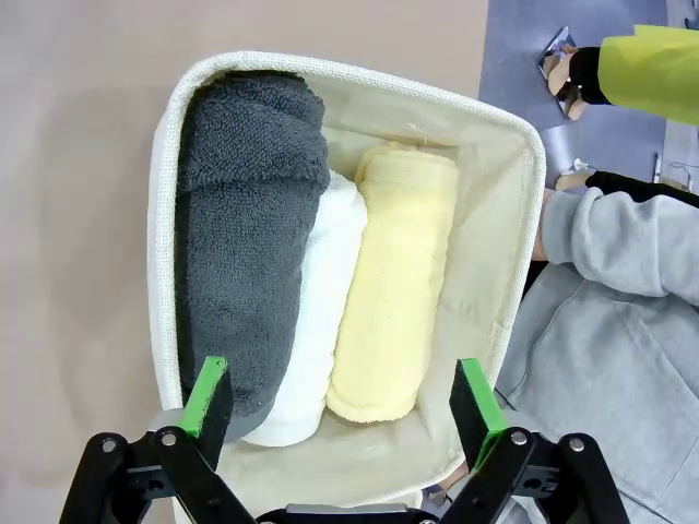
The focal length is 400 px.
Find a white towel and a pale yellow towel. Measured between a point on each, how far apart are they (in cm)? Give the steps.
White towel: at (311, 329), depth ≈ 25.9 cm
Pale yellow towel: at (387, 284), depth ≈ 27.2 cm
Gap in the image plane ≈ 5.8 cm
Depth gap = 27.2 − 25.9 = 1.3 cm
Distance = √(gap in the image plane² + depth gap²) = √(5.8² + 1.3²) = 5.9 cm
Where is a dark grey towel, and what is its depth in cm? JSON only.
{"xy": [246, 239], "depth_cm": 17.0}
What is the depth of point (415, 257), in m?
0.272
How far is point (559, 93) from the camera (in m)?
1.457
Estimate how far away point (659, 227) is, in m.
0.312
